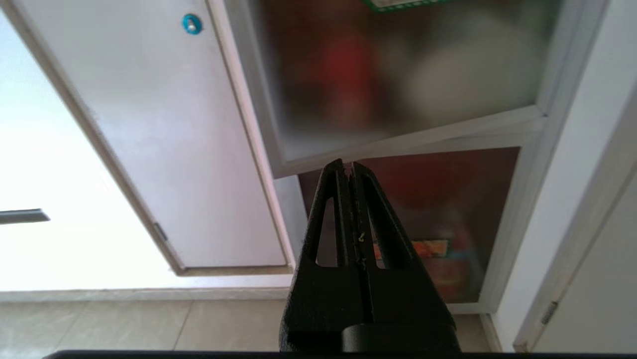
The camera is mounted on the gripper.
- what depth is the spot at pixel (481,212) at
In centimeters, please. Just the number.
= 89.8
- what depth is the spot at pixel (358,33) at
In centimeters, please. Just the number.
= 53.5
- what depth is the spot at pixel (589,76) at
In centimeters, please. Just the number.
= 60.5
- what depth is the spot at pixel (31,98) at
In centimeters, please. Just the number.
= 101.1
- what depth is the spot at pixel (487,119) at
In centimeters, please. Just the number.
= 68.6
- what depth is the spot at pixel (113,80) at
In centimeters, please. Just the number.
= 98.1
